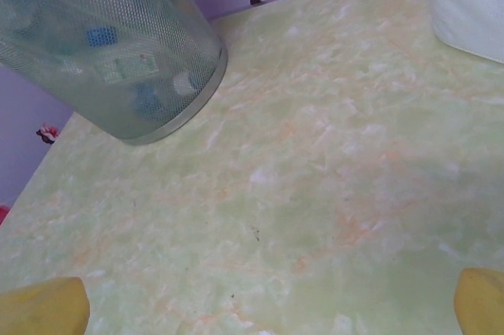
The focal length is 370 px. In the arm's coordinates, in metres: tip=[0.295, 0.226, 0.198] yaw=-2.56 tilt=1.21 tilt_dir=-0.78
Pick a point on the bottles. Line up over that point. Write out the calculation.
Bottles: at (99, 37)
Going straight down, the gripper lands: below the picture
Offset right in the picture: about -0.204 m
Offset up in the picture: about 0.305 m
Picture right, in the arm's axes = (cos(yaw), sin(yaw)) = (cos(-2.56), sin(-2.56)) = (-0.836, -0.549)
Picture up, in the arm's axes = (-sin(yaw), cos(yaw)) = (0.549, -0.836)
Move = offset right * picture right + offset up * picture up = -0.204 * (-0.836, -0.549) + 0.305 * (0.549, -0.836) = (0.338, -0.143) m
Target = tip + move = (0.295, 0.226) + (0.338, -0.143) = (0.633, 0.083) m
Distance to move = sqrt(0.338^2 + (-0.143)^2) = 0.367 m
Lined up to begin with (within 0.02 m)? 0.367 >= 0.02, so no
